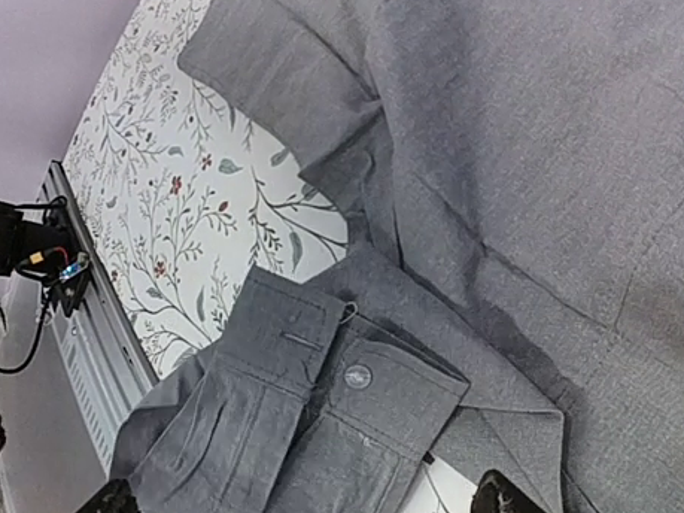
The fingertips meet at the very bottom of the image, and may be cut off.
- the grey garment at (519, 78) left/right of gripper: right
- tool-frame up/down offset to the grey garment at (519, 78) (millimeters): 64 up
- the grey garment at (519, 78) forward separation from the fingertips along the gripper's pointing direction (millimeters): 183
